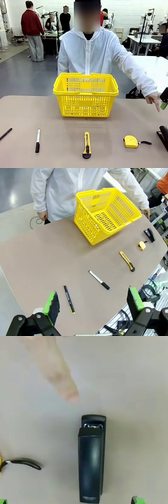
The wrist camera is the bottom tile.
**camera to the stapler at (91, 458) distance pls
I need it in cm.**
Around 25.4 centimetres

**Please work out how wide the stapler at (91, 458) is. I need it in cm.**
Around 3.0 centimetres

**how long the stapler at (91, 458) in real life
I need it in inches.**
Around 4.7 inches

